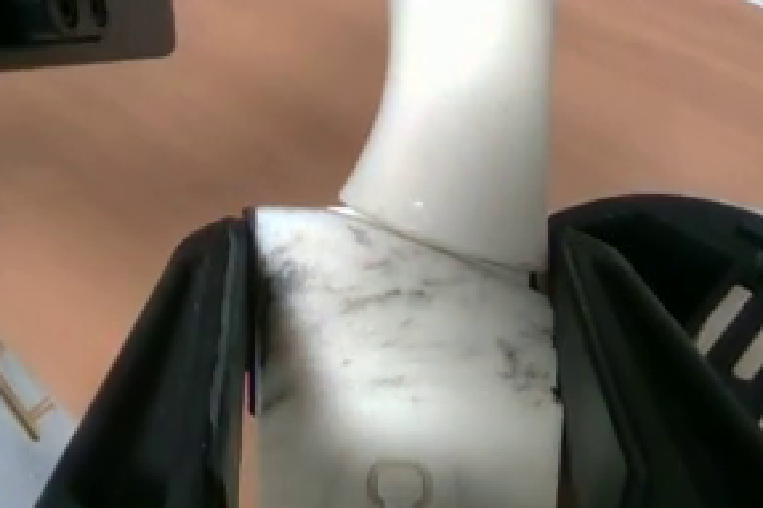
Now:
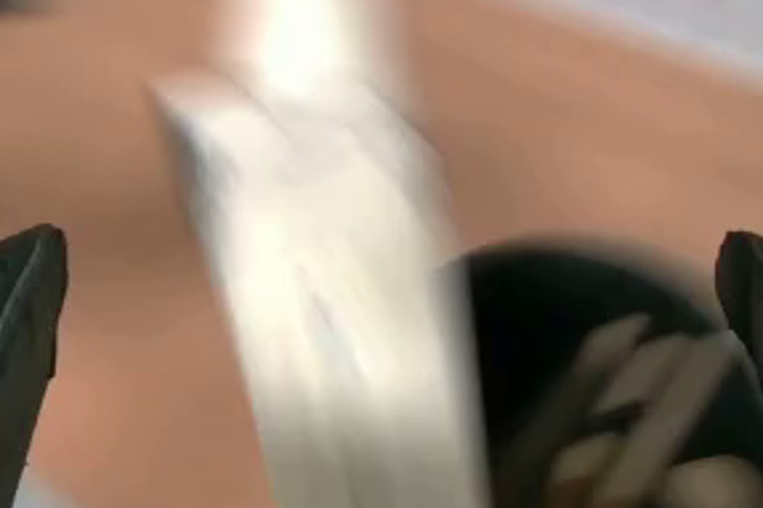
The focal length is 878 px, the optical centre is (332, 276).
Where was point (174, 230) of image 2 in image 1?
[244, 165]
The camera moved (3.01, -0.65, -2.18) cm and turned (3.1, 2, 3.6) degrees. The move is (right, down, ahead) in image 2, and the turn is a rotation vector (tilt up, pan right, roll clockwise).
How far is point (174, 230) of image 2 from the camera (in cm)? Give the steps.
Same point in image 1: (244, 165)
Lens distortion: small
Corrected for the turn = (244, 165) rotated by (-3.1, -2, -3.6) degrees = (208, 219)
Parallax in x = 208 - 174 = 34 px
Pixels from centre = 208 - 332 = -124 px
Depth = (focal length × move right - pixels from centre × move ahead) / parallax = (878 × 3.01 - (-124) × (-2.18)) / 34 = (2642.78 - 270.32) / 34 = 2372.46 / 34 = 69.8 cm
